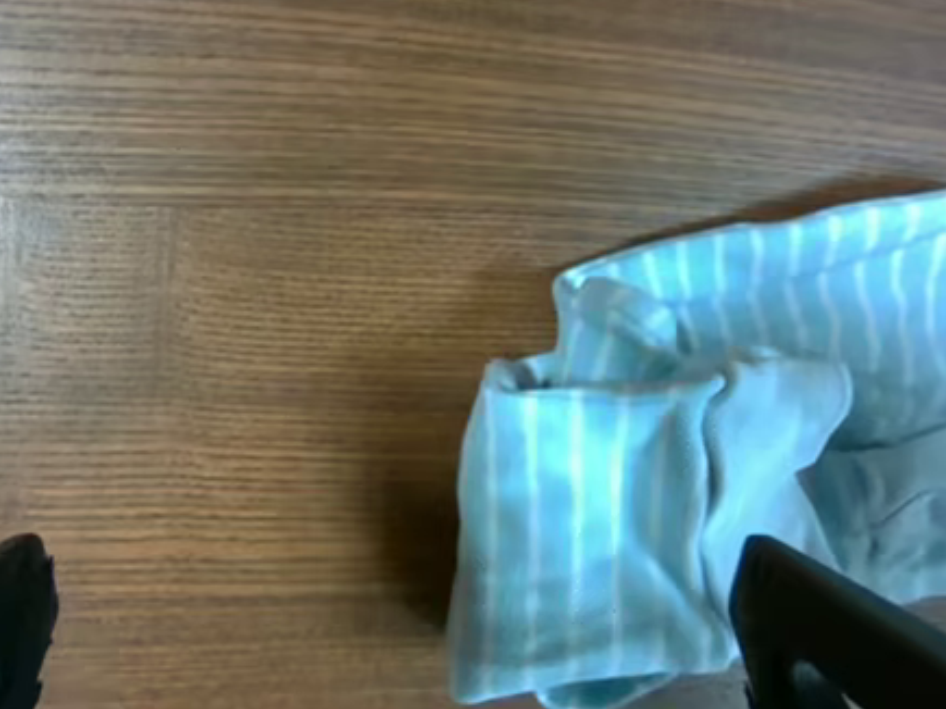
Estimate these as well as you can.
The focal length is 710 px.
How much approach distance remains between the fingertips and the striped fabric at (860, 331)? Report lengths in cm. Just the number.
10.7
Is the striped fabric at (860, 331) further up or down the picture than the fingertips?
up
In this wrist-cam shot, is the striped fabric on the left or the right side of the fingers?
right
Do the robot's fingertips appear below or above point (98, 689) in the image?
above
